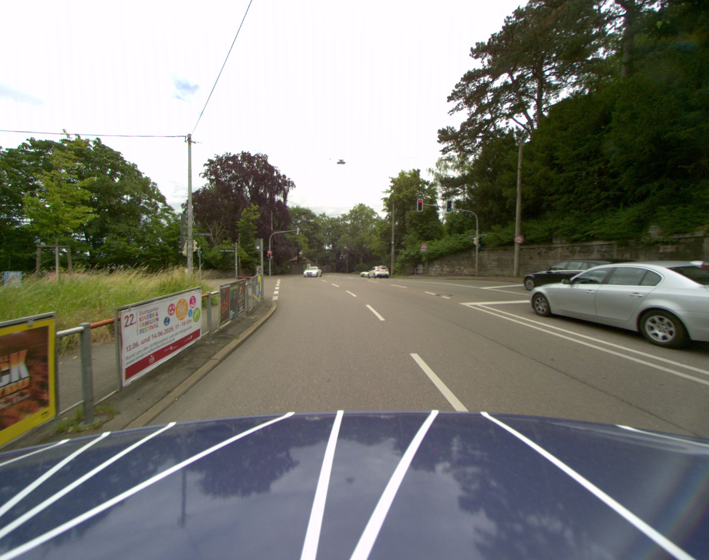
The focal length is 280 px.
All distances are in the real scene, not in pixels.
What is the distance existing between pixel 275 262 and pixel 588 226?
34047 mm

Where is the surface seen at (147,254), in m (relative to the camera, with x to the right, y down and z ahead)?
(-19.04, -2.31, 24.66)

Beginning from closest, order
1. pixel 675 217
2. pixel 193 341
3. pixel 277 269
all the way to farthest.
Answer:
pixel 193 341 < pixel 675 217 < pixel 277 269

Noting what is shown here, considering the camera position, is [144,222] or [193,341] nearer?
[193,341]

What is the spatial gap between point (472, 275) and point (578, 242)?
858cm

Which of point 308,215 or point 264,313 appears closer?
point 264,313

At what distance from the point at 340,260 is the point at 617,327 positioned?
64.9 metres

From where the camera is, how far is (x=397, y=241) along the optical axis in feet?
130

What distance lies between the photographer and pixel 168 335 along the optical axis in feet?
12.7

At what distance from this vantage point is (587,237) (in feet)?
54.5

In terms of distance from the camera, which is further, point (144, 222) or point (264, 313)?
point (144, 222)

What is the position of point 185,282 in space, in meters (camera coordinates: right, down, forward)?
(-6.87, 0.09, 11.03)

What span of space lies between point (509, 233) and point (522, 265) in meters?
2.58

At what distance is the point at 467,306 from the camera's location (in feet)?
36.3

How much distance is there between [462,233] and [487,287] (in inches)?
491

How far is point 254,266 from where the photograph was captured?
34175 mm

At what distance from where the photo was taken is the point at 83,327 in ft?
16.1

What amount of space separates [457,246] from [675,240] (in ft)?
47.0

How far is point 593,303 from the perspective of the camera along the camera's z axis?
20.3ft

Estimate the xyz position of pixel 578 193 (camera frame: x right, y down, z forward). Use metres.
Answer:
(12.64, -4.93, 16.37)

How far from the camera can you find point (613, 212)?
15.3 metres

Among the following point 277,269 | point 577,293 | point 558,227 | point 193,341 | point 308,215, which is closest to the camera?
point 193,341

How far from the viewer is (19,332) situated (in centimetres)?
406
